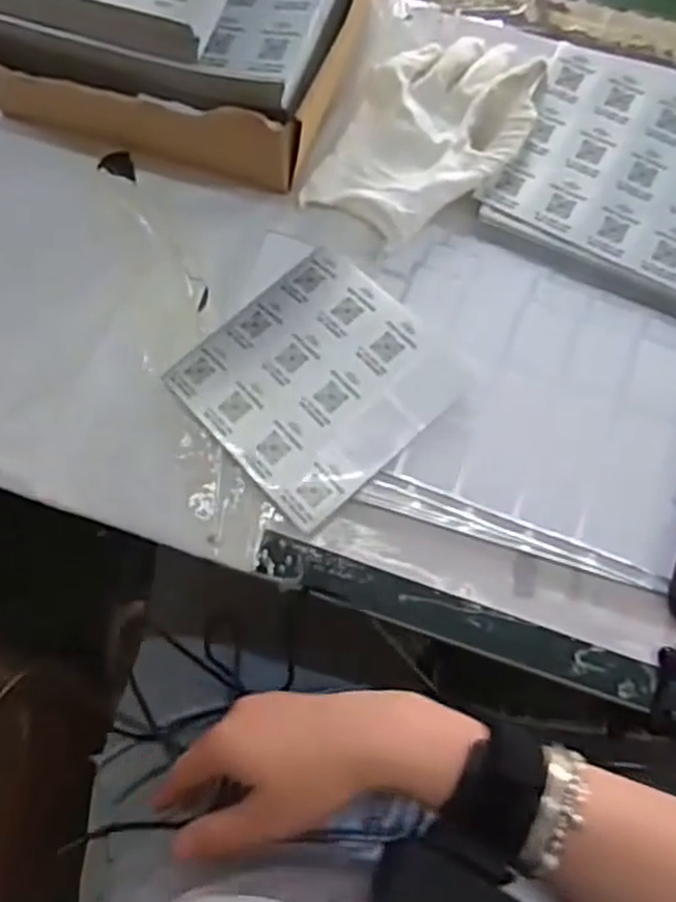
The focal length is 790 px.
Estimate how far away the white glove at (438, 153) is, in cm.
50.0
